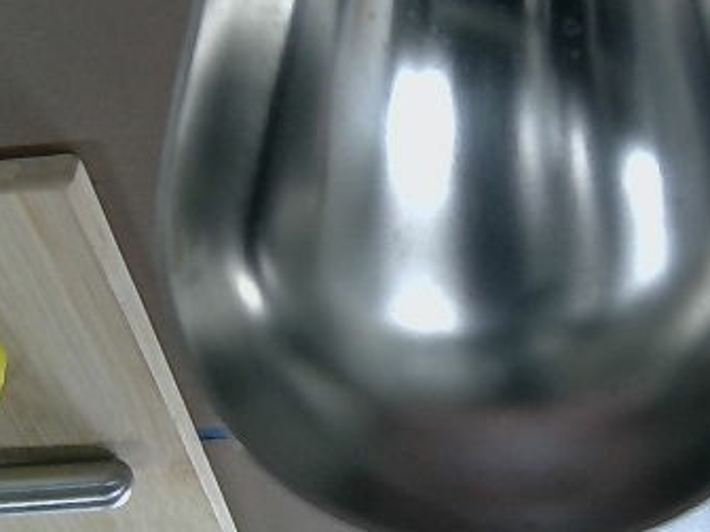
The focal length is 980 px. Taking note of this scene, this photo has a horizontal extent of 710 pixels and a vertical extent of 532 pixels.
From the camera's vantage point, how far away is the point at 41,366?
1.383 feet

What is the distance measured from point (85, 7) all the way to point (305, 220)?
236mm

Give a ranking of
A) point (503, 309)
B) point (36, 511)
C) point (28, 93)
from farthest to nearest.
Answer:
point (36, 511) > point (28, 93) > point (503, 309)

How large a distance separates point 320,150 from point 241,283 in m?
0.02

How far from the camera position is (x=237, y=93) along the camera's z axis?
0.376ft

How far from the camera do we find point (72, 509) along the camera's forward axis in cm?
46.2

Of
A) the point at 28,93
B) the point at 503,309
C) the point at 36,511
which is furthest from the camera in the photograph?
the point at 36,511

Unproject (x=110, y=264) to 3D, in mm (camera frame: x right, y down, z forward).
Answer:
(-94, 0, 386)

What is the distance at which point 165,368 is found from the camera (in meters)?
0.44

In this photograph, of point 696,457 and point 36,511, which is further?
point 36,511

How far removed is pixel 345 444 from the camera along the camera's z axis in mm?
112

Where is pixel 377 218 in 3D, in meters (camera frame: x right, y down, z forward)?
(0.002, -0.005, 0.104)

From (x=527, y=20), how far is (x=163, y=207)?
52 mm

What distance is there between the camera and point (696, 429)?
109 millimetres

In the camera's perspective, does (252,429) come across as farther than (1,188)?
No

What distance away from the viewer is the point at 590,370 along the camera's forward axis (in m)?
0.10

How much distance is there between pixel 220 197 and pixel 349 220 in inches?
0.74

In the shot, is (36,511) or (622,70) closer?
(622,70)

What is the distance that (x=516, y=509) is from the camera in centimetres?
10.8

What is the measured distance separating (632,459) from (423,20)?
53 millimetres

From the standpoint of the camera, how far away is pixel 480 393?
0.339 ft

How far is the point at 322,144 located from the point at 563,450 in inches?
1.67

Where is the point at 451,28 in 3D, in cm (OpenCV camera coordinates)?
(1.0, -2.5, 10.3)
